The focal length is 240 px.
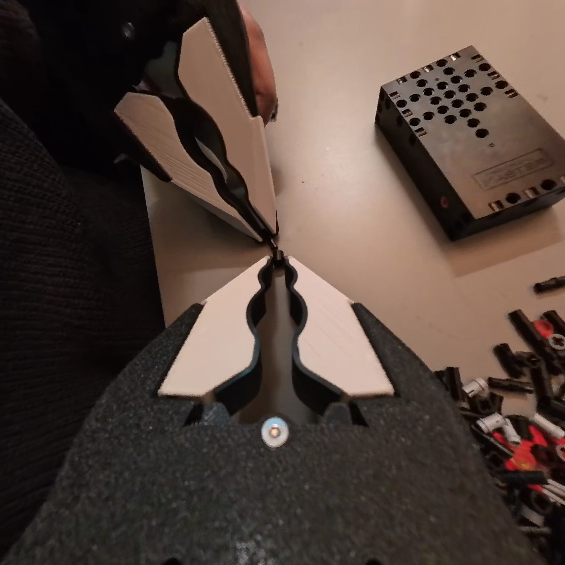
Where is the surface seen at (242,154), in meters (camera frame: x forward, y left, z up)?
(0.126, 0.021, 0.068)

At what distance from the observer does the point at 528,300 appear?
123mm

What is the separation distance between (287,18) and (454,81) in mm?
177

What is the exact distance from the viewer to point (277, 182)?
0.175 m

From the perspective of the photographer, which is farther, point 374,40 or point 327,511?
point 374,40

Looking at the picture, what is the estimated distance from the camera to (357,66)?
0.188m

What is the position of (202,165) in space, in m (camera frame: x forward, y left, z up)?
(0.134, 0.045, 0.066)

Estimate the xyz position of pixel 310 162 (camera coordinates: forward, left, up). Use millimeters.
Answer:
(174, -21, 88)

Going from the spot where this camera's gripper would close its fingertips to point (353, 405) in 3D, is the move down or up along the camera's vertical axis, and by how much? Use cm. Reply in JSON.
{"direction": "down", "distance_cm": 4.7}

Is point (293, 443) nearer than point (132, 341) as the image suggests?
Yes

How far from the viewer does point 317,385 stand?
69 mm

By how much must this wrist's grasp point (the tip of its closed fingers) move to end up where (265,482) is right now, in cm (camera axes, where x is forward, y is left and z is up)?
(-10.8, 0.3, -5.2)

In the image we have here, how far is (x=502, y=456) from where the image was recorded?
0.103 metres

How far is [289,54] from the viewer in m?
0.208

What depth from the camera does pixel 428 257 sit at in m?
0.139

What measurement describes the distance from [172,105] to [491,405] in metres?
0.214

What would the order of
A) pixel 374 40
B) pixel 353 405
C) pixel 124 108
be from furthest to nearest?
pixel 374 40 → pixel 124 108 → pixel 353 405

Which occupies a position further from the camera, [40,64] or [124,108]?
[40,64]

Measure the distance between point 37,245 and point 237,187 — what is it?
0.129 metres

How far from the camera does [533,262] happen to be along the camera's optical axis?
0.127m

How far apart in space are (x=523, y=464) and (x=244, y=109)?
0.204 metres

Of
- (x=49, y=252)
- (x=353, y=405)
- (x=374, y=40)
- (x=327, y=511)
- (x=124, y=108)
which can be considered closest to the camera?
(x=327, y=511)

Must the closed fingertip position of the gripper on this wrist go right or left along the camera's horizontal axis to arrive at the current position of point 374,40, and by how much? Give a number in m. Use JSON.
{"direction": "right", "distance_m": 0.074}

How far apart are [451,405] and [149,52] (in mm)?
187

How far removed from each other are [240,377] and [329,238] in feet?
0.369

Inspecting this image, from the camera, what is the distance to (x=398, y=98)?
143 millimetres

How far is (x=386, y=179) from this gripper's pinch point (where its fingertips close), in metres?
0.088
